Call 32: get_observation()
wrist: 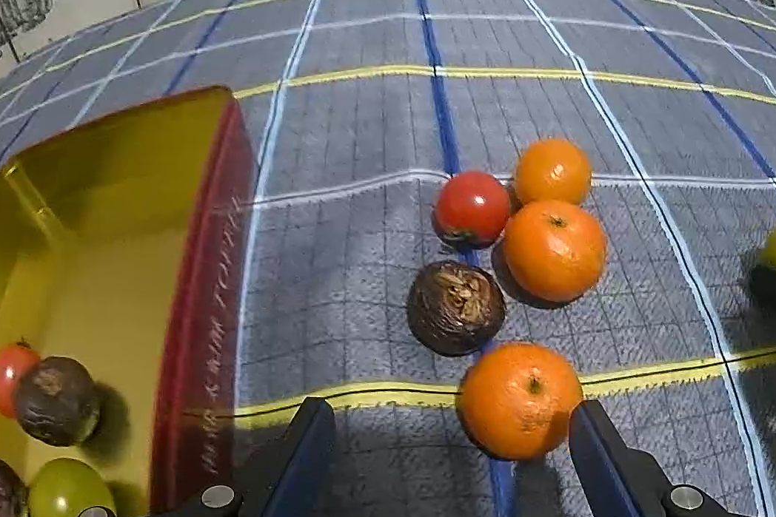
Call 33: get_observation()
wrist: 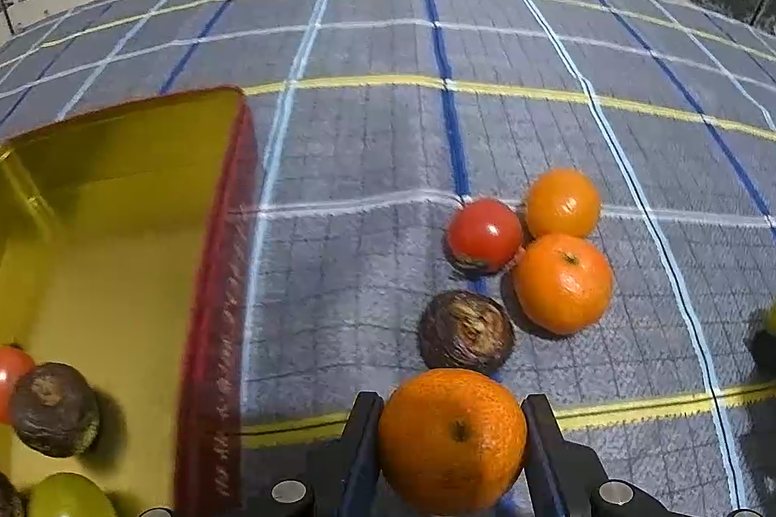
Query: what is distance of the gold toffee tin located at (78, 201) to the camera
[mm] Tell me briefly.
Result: 196 millimeters or so.
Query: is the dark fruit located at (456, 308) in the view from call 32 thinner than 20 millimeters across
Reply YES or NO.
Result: NO.
